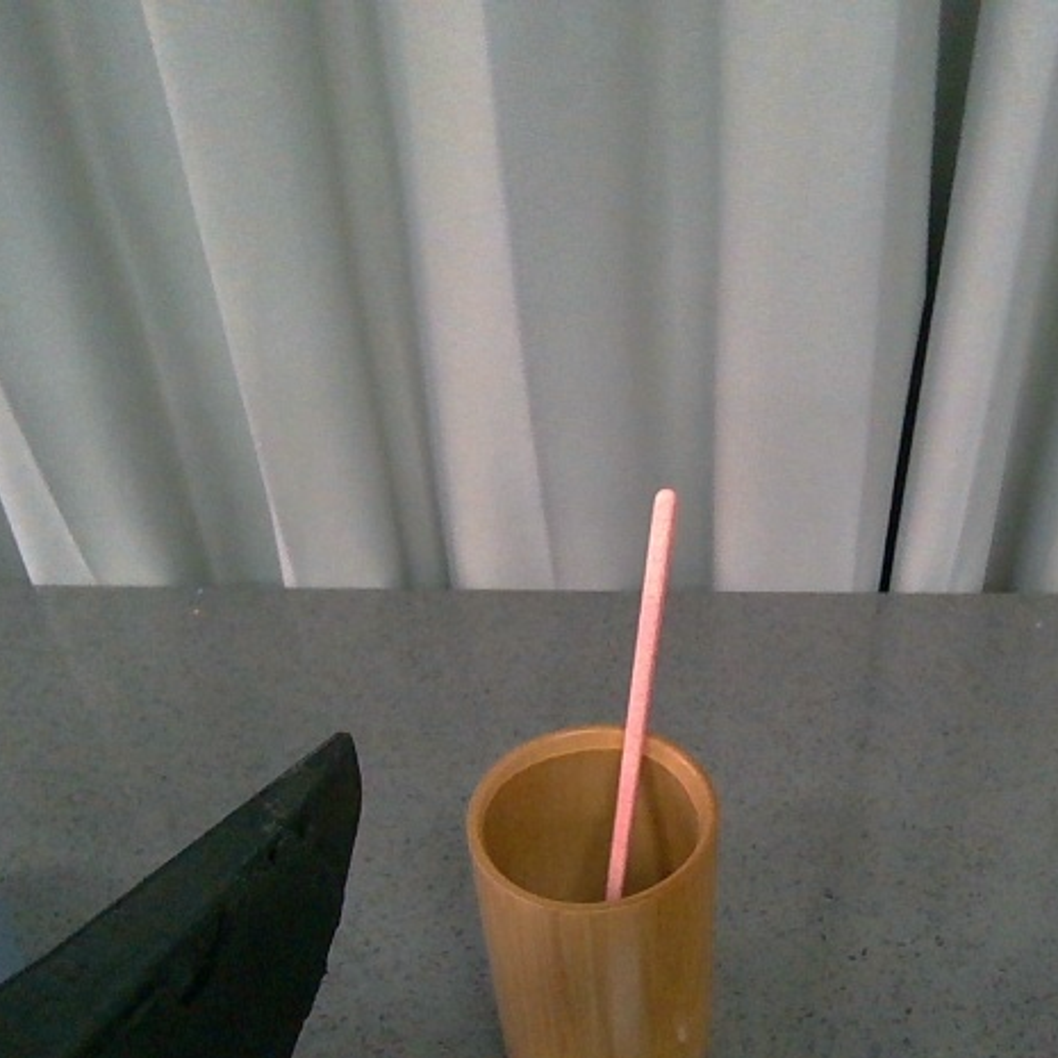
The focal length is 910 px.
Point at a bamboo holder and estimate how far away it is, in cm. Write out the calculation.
Pixel: (597, 981)
Edges: (481, 908), (713, 908)
Apparent size = 713 - 481 = 232 px
Real size: about 7.5 cm
Depth = focal length * real size / apparent size = 910 * 7.5 / 232 = 29.4 cm
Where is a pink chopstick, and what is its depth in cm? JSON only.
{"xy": [640, 685], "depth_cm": 30.9}
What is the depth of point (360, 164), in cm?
54.7
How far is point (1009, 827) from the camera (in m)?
0.459
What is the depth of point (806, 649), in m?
0.606
